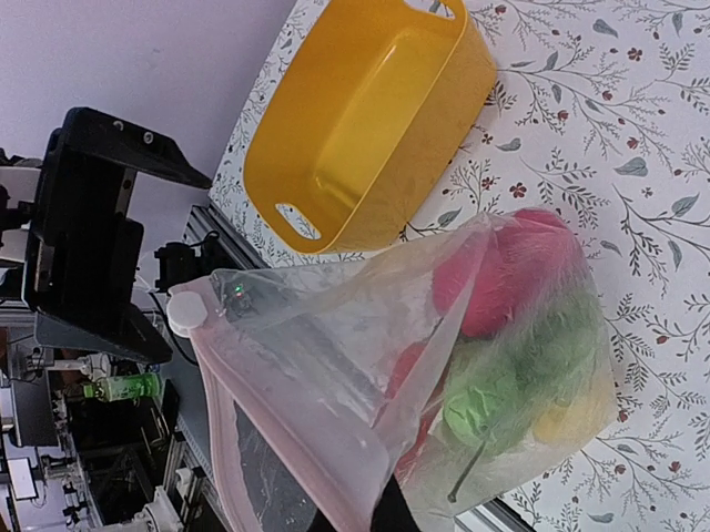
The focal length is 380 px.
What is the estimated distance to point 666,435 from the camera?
0.241 metres

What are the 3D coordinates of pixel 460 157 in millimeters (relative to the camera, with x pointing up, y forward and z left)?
(117, 397, -115)

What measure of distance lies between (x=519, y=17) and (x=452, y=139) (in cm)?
18.6

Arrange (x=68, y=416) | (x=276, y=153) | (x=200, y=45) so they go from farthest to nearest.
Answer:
(x=68, y=416)
(x=200, y=45)
(x=276, y=153)

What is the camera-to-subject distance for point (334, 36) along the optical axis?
0.414 metres

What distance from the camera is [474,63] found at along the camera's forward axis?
31.1 centimetres

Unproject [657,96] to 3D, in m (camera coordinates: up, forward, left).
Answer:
(0.161, 0.259, -0.289)

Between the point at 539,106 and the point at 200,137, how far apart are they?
643 mm

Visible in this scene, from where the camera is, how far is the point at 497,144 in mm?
371

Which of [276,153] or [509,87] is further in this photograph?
[276,153]

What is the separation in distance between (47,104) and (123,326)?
58.8 centimetres

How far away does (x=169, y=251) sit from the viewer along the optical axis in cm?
56.0

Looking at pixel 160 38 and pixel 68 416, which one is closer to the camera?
pixel 160 38

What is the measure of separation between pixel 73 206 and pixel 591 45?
462mm

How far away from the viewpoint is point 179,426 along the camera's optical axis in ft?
2.675

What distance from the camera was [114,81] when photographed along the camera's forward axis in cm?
53.0

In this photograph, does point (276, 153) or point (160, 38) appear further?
point (160, 38)

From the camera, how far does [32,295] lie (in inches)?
5.99

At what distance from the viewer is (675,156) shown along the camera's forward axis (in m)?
0.252

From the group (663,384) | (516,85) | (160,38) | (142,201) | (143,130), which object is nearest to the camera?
(143,130)

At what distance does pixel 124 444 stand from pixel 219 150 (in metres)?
3.506

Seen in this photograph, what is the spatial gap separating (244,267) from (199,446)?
0.461 metres

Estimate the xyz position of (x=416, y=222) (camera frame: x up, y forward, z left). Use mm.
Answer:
(48, 429, -68)
